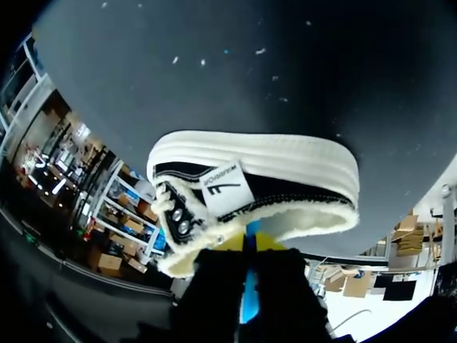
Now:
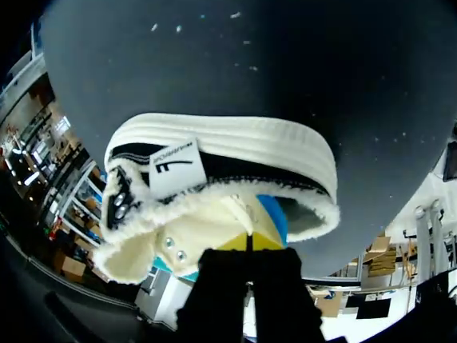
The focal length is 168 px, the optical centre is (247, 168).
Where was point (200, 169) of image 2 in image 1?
[248, 190]
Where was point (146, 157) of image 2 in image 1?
[194, 175]
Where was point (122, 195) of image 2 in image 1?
[179, 211]
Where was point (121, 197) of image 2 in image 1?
[178, 212]
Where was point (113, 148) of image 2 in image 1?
[156, 164]
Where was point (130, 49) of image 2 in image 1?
[154, 76]
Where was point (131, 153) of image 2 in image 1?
[177, 171]
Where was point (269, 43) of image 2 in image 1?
[295, 75]
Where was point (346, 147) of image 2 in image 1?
[366, 156]
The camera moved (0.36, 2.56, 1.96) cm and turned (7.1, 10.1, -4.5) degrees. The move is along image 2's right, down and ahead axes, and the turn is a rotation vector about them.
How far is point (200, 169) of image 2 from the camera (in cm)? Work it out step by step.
Same point in image 1: (248, 190)
Lens distortion: small
Without the rotation = (248, 190) rotated by (-7.1, -10.1, 4.5) degrees = (215, 211)
Shift in y = 211 - 169 = 42 px
Pixels from centre = 211 - 168 = 43 px
Depth = (focal length × move down - pixels from centre × move ahead) / shift = (168 × 2.56 - 43 × 1.96) / 42 = (430.08 - 84.28) / 42 = 345.8 / 42 = 8.2 cm
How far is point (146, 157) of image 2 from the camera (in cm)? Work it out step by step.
Same point in image 1: (194, 175)
Lens distortion: too large to triangulate
Depth ≈ 11.0 cm
